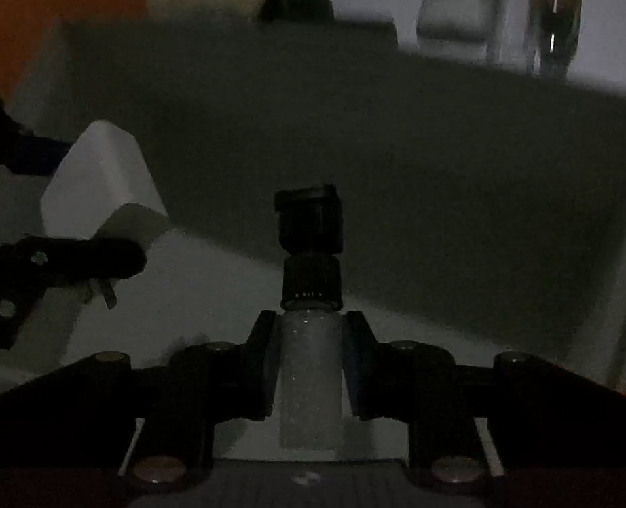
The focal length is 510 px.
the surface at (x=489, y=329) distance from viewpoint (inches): 10.5
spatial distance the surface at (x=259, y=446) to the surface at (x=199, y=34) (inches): 9.6
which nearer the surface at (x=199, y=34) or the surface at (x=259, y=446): surface at (x=199, y=34)
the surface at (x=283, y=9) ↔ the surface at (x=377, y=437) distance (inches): 10.9
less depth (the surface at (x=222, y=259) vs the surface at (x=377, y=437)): surface at (x=377, y=437)
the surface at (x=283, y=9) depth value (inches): 12.2
